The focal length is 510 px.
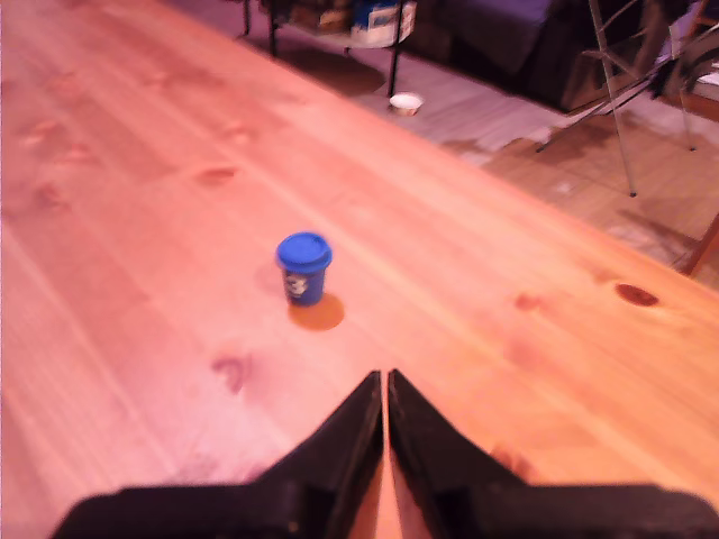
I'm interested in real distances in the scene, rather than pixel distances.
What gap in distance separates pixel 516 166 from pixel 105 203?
1793 millimetres

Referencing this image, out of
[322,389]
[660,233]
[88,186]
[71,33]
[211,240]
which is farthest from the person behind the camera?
[660,233]

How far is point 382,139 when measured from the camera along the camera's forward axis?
1.755 feet

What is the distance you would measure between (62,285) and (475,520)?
0.359 metres

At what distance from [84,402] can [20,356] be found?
0.056 metres

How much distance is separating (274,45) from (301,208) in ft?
8.222

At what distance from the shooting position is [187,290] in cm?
34.7

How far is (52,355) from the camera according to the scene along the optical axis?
29.9 cm

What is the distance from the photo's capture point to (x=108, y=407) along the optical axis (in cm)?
27.6

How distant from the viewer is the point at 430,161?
1.659ft

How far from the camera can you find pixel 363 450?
0.088 meters

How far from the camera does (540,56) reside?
7.519 ft

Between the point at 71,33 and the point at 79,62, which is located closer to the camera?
the point at 79,62

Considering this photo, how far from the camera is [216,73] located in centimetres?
63.8

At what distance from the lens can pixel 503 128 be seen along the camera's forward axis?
2.233 m

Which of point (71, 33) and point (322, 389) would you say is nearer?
point (322, 389)

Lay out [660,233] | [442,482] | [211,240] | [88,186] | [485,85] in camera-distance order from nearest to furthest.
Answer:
[442,482], [211,240], [88,186], [660,233], [485,85]

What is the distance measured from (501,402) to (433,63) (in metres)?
2.759

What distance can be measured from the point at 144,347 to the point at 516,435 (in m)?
0.222

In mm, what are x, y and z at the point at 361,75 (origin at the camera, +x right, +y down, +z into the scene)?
(-8, -1006, 2577)

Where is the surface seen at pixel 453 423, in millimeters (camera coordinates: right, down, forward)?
(50, 83, 282)

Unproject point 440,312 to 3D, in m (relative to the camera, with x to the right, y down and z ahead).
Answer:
(0.053, 0.027, 0.346)
